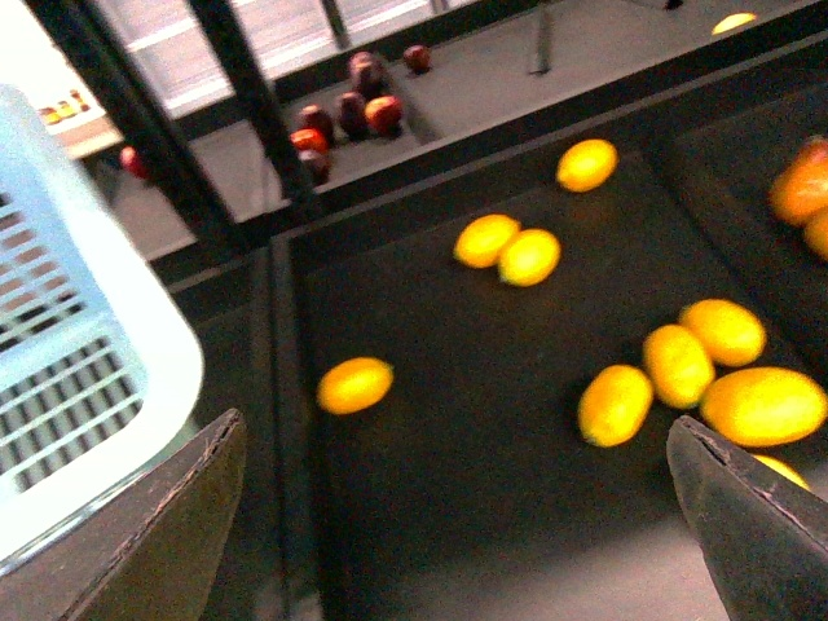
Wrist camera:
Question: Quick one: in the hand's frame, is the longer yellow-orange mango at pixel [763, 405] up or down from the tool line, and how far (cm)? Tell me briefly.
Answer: Go 21.0 centimeters down.

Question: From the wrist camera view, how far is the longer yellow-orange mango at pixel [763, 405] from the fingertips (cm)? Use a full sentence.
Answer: The distance from the fingertips to the longer yellow-orange mango at pixel [763, 405] is 44.0 centimeters.

